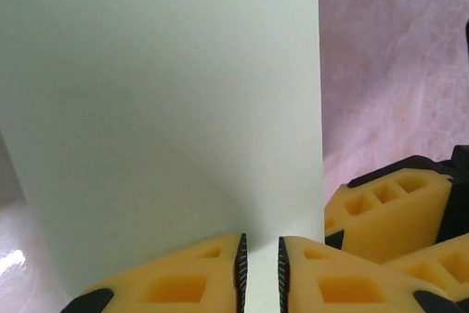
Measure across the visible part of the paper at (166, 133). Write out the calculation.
True size ~ 7.3 cm
Opposite edges: (2, 133), (319, 133)
Apparent size = 319 - 2 = 317 px
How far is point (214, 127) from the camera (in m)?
0.085
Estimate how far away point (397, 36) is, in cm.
26.7
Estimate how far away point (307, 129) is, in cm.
9.9
